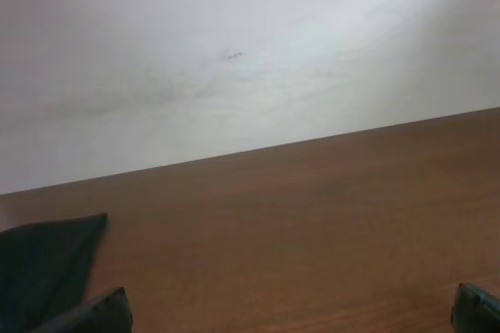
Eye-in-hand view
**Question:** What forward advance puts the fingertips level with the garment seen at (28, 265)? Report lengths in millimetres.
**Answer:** ~233 mm

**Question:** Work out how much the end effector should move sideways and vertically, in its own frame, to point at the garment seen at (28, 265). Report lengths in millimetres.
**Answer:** 311 mm left / 183 mm down

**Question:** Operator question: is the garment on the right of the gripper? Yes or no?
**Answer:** No

